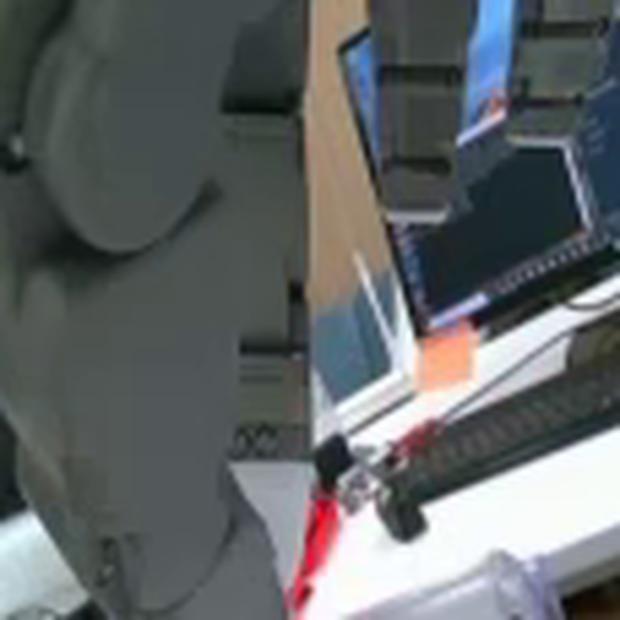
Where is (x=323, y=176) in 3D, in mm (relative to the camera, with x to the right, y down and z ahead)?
(53, -354, 2724)

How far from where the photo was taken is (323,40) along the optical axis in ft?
8.752

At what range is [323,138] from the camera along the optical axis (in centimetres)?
270.9

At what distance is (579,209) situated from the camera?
2.802 ft

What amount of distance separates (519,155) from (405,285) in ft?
0.611

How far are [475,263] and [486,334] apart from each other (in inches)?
11.10

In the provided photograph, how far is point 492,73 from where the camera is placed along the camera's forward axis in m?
0.894

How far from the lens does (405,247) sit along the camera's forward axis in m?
0.956

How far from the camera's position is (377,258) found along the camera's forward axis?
8.801 ft

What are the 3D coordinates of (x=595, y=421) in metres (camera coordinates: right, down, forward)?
(0.267, 0.078, 0.672)

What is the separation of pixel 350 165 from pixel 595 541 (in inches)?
87.69

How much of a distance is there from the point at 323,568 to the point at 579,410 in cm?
28.0

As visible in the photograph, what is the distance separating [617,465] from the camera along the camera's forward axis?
593 millimetres

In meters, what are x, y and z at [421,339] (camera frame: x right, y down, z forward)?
(0.143, 0.029, 0.950)

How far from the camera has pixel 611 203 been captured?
0.838m

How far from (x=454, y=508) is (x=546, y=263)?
29.3 centimetres

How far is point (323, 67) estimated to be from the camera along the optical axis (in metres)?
2.680
